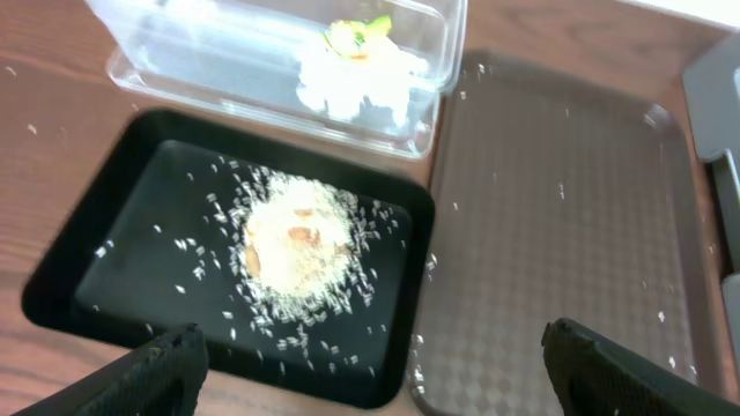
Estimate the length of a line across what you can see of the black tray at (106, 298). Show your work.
Physical span ~ 27.1 cm
Opposite edges: (74, 210), (416, 298)
Span in the image = sqrt((416 - 74)**2 + (298 - 210)**2) = 353 px
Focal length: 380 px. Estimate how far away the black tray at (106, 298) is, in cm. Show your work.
Distance = focal length * physical span / span in the image = 380 * 27.1 / 353 = 29.2 cm
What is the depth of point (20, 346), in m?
0.272
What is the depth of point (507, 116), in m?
0.429
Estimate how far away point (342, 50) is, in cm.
35.5
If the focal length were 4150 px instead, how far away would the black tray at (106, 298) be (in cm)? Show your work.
Distance = focal length * physical span / span in the image = 4150 * 27.1 / 353 = 318.6 cm
